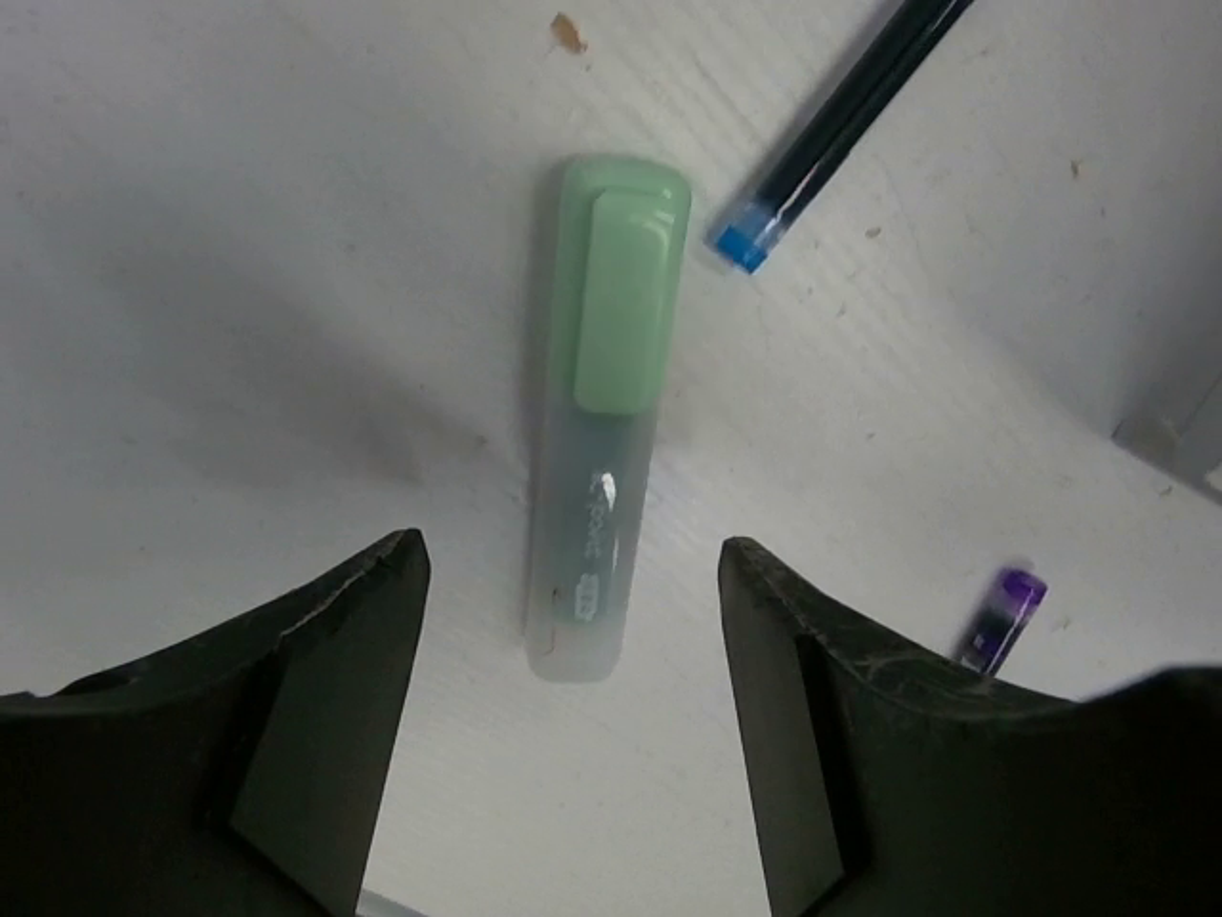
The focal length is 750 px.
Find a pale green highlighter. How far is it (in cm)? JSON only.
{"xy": [625, 209], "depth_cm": 13.3}
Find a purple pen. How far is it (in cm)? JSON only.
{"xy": [1020, 591], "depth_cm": 19.5}
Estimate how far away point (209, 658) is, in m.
0.084
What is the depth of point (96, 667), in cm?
17.8
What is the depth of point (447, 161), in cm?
13.5
